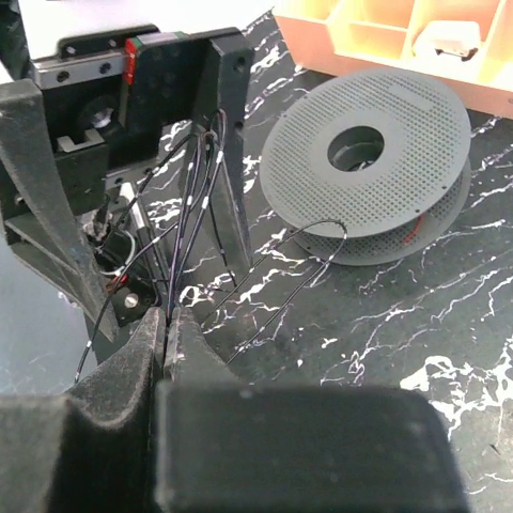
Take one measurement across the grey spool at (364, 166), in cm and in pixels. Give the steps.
Physical span: about 20.2 cm
Opposite edges: (364, 72), (364, 264)
Span in pixels = 264 - 72 = 192 px
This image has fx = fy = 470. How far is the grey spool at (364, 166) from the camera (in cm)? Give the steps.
Depth = focal length * physical span / span in pixels = 470 * 20.2 / 192 = 49.4 cm
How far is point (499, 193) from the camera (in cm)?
43.6
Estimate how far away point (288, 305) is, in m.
0.492
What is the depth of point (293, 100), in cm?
60.9
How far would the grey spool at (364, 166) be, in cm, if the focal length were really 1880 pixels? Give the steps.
Depth = focal length * physical span / span in pixels = 1880 * 20.2 / 192 = 197.8 cm
